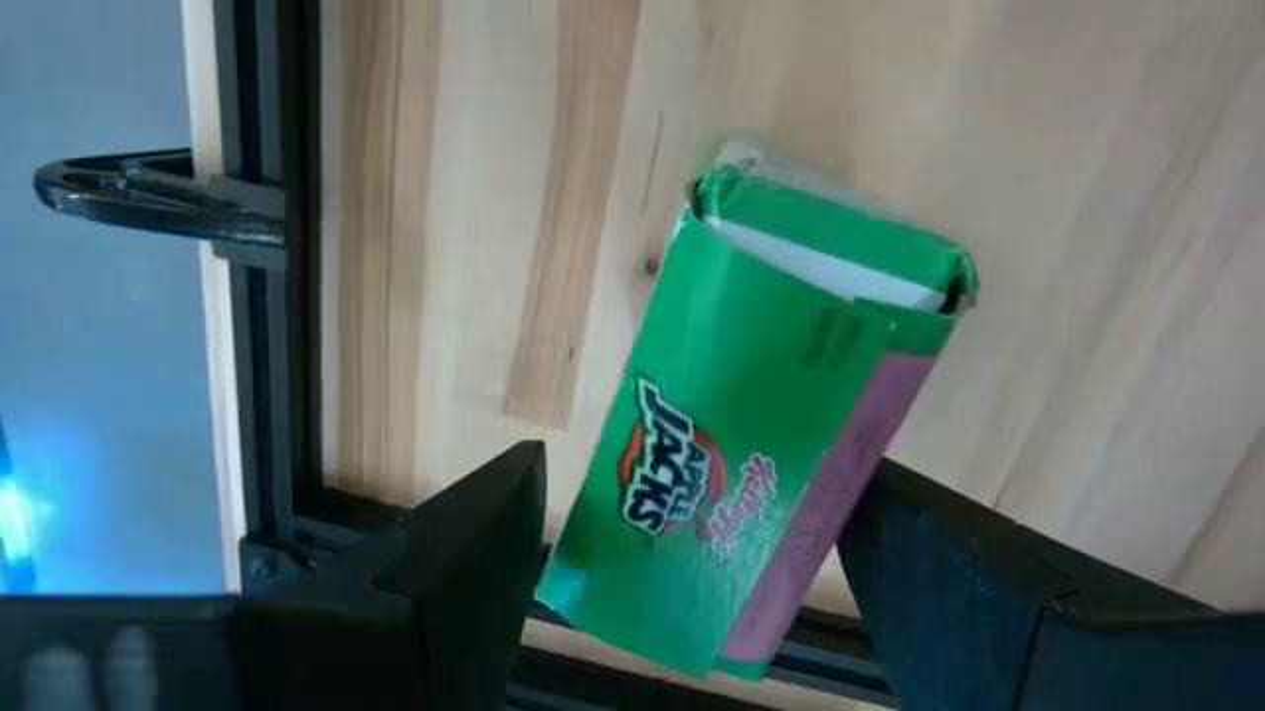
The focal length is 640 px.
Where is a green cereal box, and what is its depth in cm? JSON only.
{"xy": [815, 293], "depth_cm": 7.4}
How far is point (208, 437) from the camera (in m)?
0.26
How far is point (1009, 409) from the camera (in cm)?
20.5
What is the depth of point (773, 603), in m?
0.09
